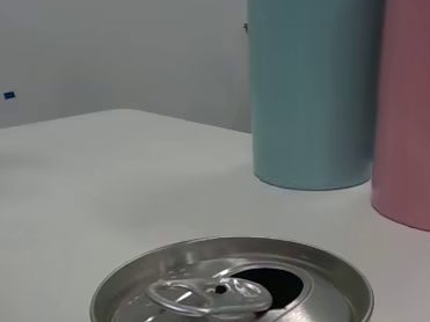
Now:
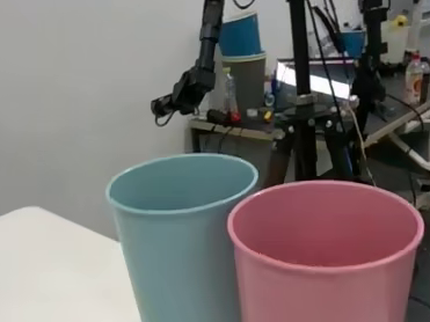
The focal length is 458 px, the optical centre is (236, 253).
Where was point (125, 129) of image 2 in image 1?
[202, 86]
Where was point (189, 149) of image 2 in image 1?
hidden
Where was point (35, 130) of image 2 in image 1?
[120, 71]
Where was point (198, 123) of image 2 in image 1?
hidden
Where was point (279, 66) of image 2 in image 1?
hidden
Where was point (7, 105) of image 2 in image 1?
[99, 42]
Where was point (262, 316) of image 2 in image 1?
[421, 41]
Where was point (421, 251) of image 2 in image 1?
out of view
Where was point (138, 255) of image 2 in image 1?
[274, 32]
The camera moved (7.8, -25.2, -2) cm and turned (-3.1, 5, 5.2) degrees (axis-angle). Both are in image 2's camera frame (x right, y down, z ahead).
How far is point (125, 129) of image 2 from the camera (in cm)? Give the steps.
Same point in image 1: (202, 86)
Lens distortion: small
With the camera's turn undone = (202, 86) rotated by (3.1, -5, -5.2) degrees = (144, 61)
Parallax in y = 61 - 129 = -68 px
Pixels from centre = 61 - 253 = -192 px
Depth = (focal length × move down - pixels from centre × move ahead) / parallax = (458 × (-25.2) - (-192) × (-2)) / (-68) = (-11541.6 - 384) / (-68) = -11925.6 / (-68) = 175.4 cm
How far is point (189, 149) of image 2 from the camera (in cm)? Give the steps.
Same point in image 1: hidden, so can't triangulate
Estimated depth ≈ 205.3 cm
